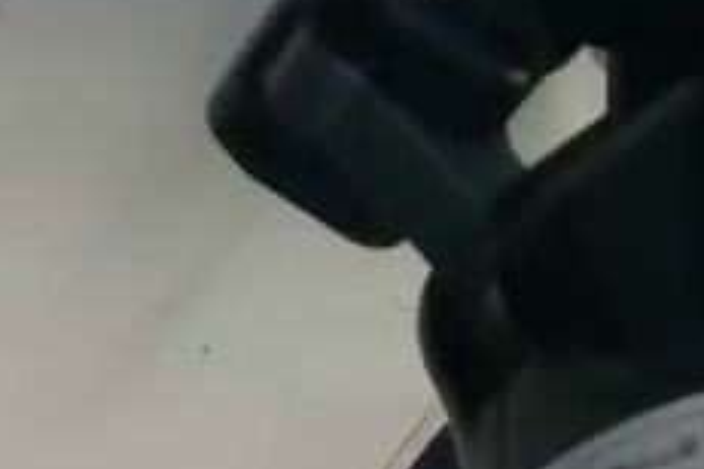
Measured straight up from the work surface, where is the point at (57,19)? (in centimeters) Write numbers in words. zero centimetres
